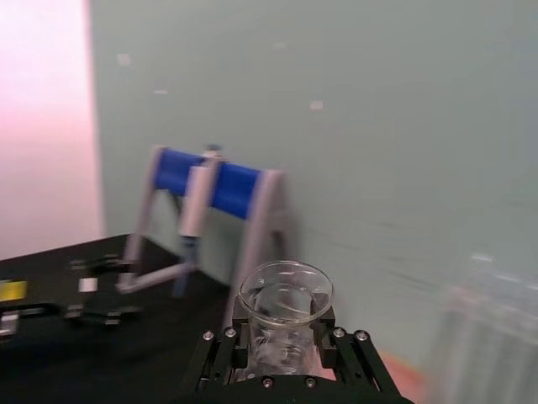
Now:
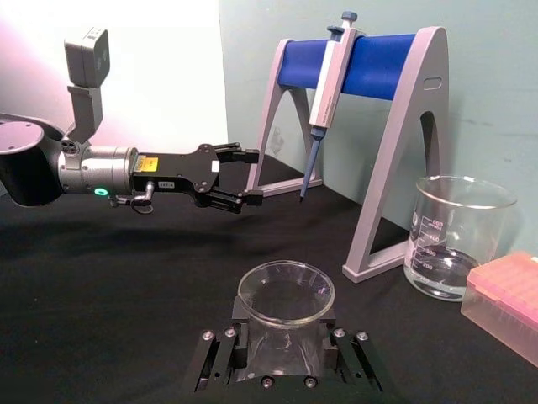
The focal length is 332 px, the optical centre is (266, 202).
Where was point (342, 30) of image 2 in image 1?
[209, 159]
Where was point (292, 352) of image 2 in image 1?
moved
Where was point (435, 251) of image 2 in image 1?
hidden
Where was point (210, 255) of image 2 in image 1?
[83, 371]
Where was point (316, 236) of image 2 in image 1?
[193, 332]
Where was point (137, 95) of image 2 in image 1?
out of view
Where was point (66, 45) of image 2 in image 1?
out of view
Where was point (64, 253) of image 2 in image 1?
out of view
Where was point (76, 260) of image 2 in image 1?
out of view
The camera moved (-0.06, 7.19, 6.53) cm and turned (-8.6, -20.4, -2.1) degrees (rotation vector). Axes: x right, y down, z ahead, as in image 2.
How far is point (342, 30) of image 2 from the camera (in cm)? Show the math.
Match in image 1: (209, 159)
Lens distortion: small
Without the rotation = (209, 159) rotated by (8.6, 20.4, 2.1) degrees = (331, 106)
Disparity in y = 106 - 30 = 76 px
Pixels from centre = 106 - 202 = -96 px
Depth = (focal length * move down - pixels from centre * move ahead) / disparity = (332 * 7.19 - (-96) * 6.53) / 76 = (2387.08 - (-626.88)) / 76 = 3013.96 / 76 = 39.7 cm
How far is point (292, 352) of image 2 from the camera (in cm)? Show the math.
Match in image 1: it moved, so can't triangulate
Estimated depth ~ 14.1 cm
